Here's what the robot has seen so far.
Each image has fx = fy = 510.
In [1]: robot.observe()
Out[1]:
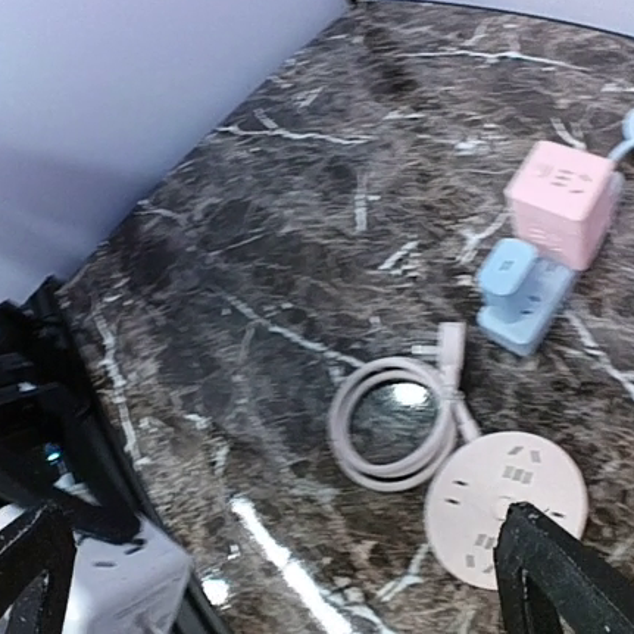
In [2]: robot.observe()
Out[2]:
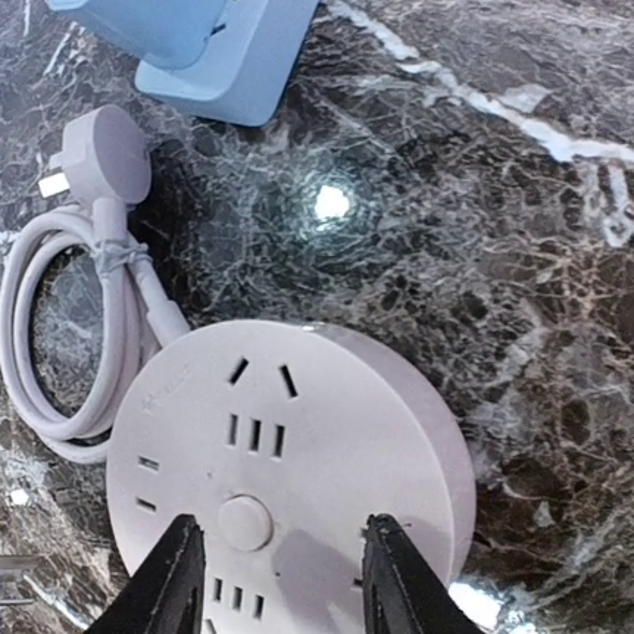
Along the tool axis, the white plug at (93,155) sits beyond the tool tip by 0.09 m.
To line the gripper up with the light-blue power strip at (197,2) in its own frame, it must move 0.10 m up.
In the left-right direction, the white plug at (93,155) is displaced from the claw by 0.06 m to the left.
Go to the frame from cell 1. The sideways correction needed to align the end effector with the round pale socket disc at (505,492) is 0.13 m to the right.
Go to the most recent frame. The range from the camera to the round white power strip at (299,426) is 0.11 m.
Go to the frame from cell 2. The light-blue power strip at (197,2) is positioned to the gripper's left.
